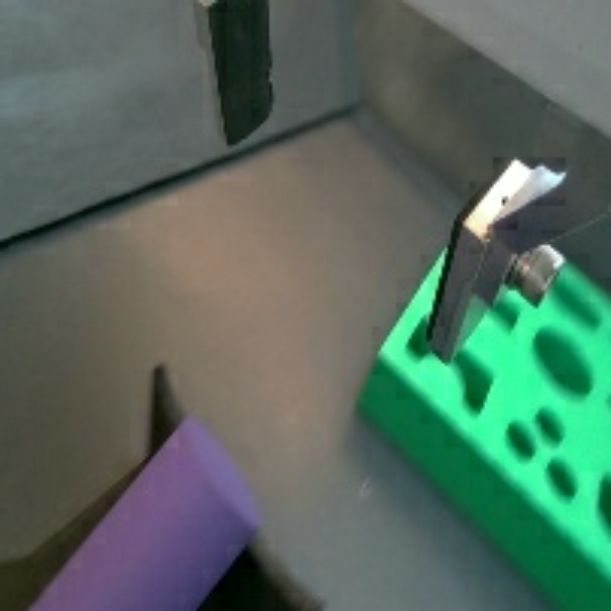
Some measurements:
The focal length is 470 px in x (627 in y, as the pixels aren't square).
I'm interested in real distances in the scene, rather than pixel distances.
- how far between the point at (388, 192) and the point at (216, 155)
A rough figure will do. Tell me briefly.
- 19 cm or so.
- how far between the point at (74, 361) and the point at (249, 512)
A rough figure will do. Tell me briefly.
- 17 cm or so.
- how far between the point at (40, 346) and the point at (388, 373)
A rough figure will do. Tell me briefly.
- 23 cm or so.
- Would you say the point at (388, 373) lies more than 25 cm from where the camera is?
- Yes
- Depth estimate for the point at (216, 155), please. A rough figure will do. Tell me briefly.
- I'd estimate 46 cm.
